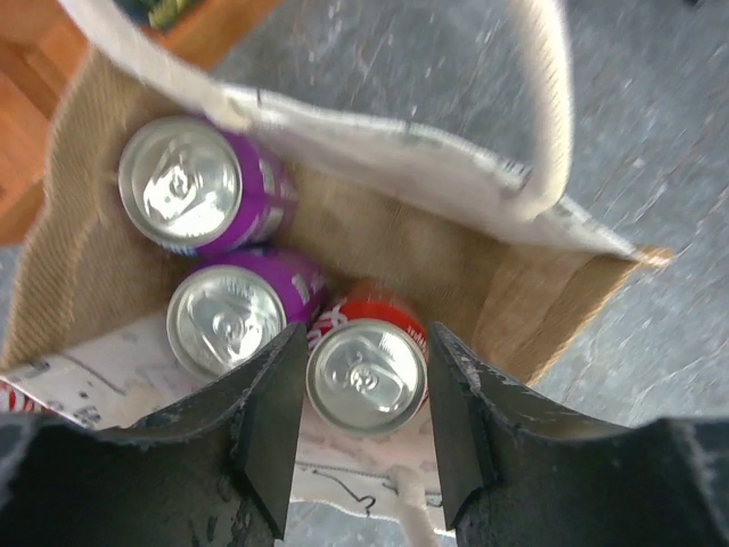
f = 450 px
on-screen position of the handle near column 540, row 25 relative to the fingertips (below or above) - above
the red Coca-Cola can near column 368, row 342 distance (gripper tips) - 5.0 centimetres
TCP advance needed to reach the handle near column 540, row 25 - 1.7 centimetres
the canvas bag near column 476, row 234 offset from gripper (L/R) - right by 7.4 centimetres
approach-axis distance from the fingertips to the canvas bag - 13.0 centimetres
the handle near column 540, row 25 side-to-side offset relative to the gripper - right by 3.8 centimetres
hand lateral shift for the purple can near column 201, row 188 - left by 7.0 centimetres
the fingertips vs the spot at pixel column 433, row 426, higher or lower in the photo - higher
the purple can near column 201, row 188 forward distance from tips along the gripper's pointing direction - 7.0 centimetres
